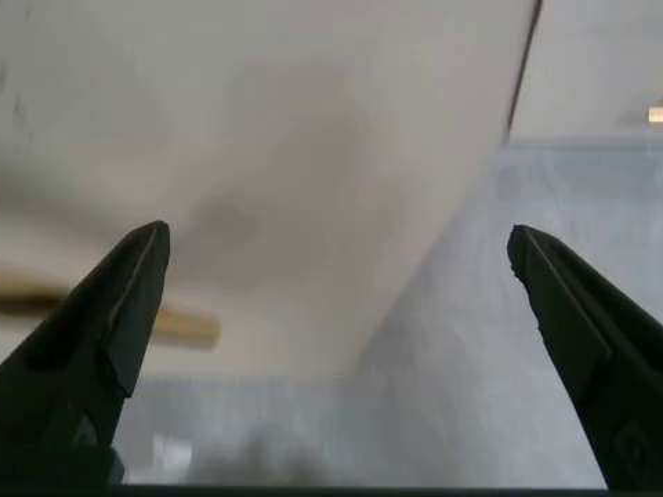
[request] What's the depth to the point at <659, 68> in inches?
[reply] About 16.6 inches.
[request] Let me know the depth of the point at <645, 33>. (in inches)
[reply] About 15.3 inches.
[request] Distance from the point at <347, 465> to the point at <587, 64> in inches?
[reply] About 24.0 inches.
